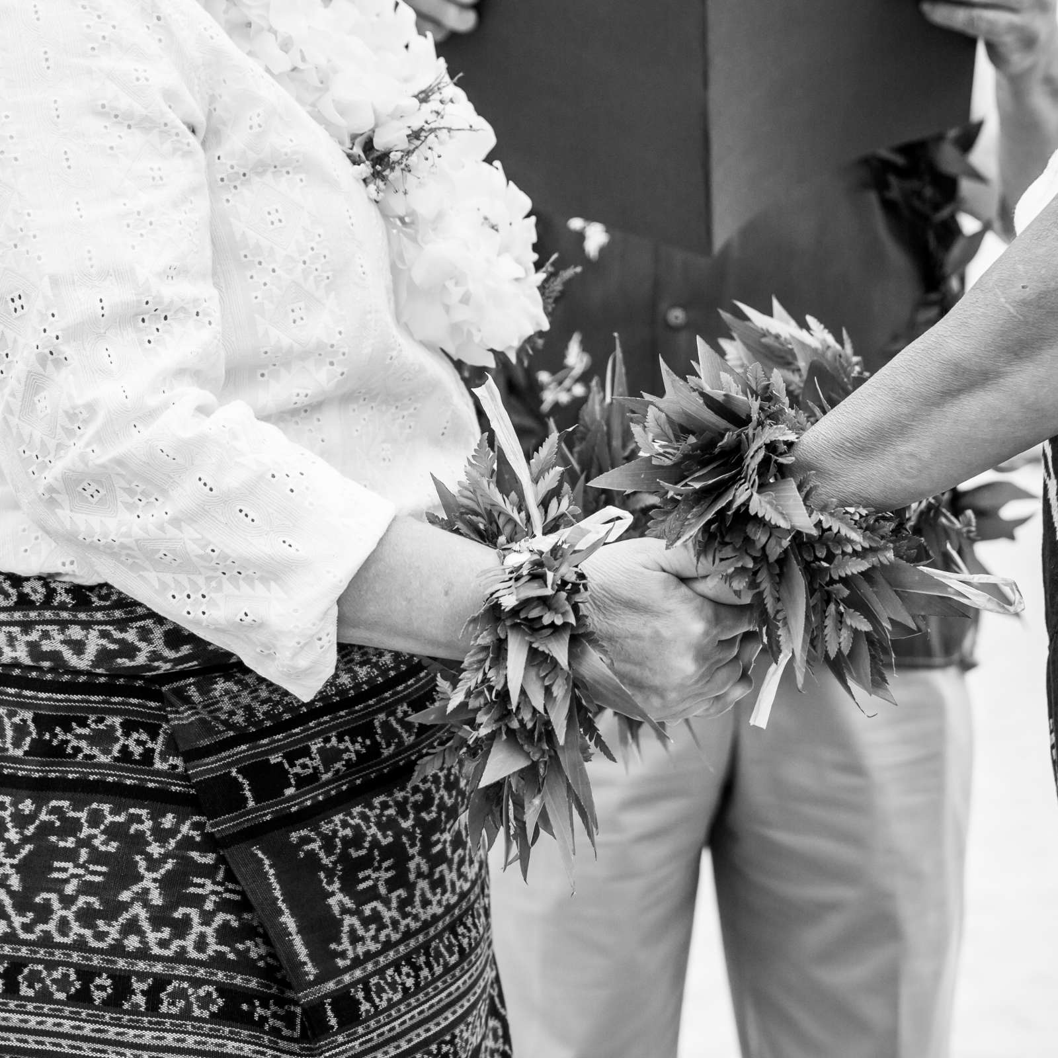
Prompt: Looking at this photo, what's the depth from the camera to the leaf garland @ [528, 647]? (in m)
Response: The camera is 1.24 m from the leaf garland @ [528, 647].

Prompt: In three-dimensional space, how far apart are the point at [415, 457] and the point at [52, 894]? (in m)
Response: Somewhere around 0.30 m.

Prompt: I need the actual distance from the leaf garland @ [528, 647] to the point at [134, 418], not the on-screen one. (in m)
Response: It comes to 0.22 m.

